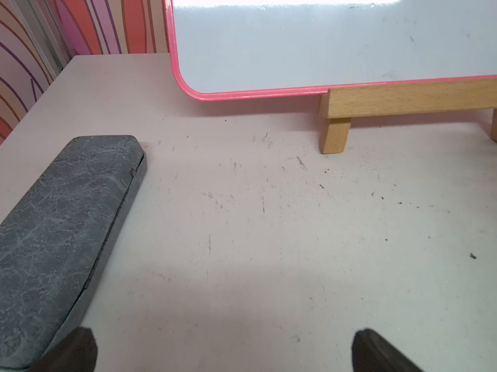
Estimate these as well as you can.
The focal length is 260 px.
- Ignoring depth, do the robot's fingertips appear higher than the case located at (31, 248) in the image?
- No.
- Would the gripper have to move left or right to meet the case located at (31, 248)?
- From what I can see, left.
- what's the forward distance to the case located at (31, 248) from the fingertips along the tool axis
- 6.9 centimetres forward.
